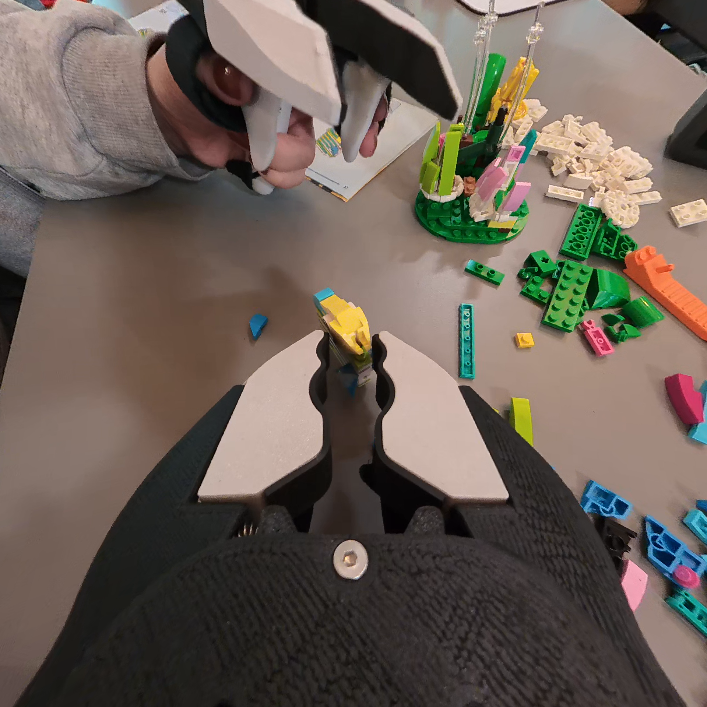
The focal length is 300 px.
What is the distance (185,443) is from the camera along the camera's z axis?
0.075m

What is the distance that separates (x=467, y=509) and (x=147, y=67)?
0.258m

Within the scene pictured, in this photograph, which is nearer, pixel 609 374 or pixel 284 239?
pixel 609 374

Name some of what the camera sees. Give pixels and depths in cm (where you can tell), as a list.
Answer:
- orange brick separator (665, 291): 17.8 cm
- blue wedge (258, 325): 17.7 cm
- teal strip (467, 340): 17.2 cm
- instruction booklet (359, 163)

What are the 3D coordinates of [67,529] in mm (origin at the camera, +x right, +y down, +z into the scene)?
(-136, 83, 141)

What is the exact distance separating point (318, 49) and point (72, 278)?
216mm

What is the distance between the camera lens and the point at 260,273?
0.651 feet

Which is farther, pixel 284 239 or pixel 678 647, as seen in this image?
pixel 284 239

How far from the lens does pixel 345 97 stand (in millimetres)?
146

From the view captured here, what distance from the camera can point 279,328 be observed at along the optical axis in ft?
0.596

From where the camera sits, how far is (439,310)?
0.184 metres

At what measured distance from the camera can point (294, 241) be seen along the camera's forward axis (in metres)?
0.209

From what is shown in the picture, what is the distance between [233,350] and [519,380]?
0.165 m

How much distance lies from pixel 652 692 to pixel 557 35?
0.496 meters

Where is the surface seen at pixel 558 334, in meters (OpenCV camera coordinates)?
(0.122, -0.011, 0.176)

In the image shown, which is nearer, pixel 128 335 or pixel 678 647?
pixel 678 647

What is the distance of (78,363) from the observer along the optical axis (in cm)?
17.5

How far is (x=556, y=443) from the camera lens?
0.497 feet
